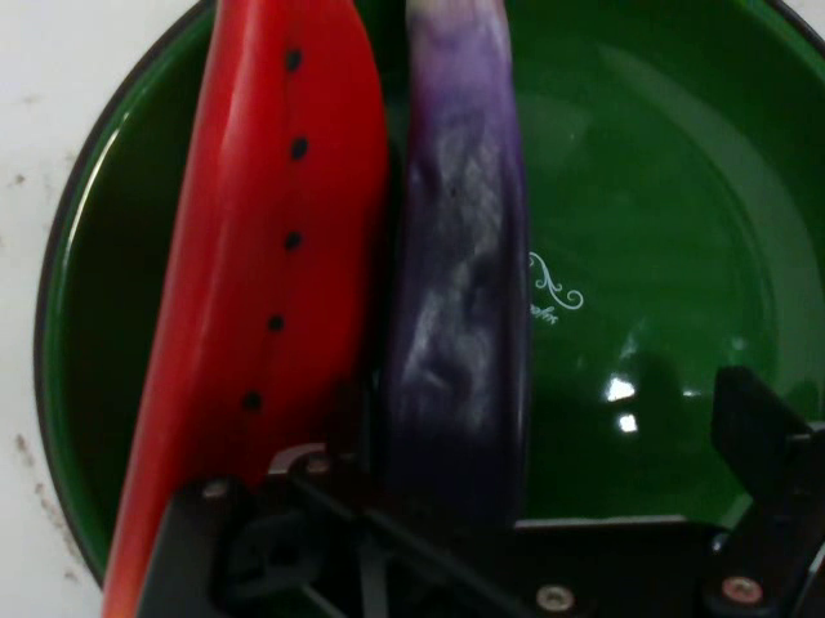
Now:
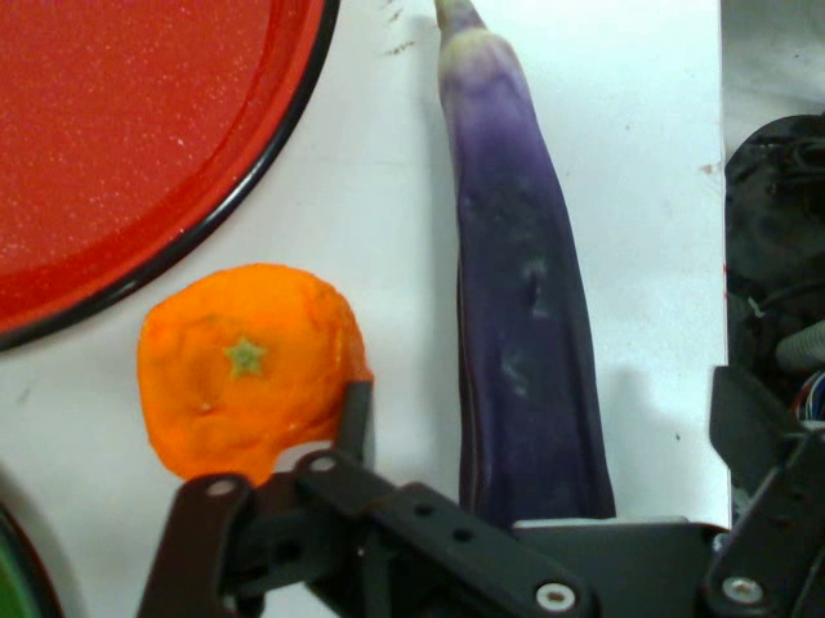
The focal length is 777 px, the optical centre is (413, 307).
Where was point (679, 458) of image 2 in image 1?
out of view
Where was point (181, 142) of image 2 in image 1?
out of view
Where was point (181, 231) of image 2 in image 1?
out of view
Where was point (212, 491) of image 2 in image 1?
on the gripper
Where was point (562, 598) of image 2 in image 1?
on the gripper
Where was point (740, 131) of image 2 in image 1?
out of view
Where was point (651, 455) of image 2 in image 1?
out of view
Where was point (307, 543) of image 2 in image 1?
moved
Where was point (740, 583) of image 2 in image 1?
on the gripper
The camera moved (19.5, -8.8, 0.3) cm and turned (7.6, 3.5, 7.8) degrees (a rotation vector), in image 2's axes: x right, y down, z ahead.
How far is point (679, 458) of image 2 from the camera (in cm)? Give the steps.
Match in image 1: out of view, so can't triangulate
Estimated depth ≈ 23.1 cm
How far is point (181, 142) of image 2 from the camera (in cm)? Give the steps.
Match in image 1: out of view, so can't triangulate
Estimated depth ≈ 24.3 cm
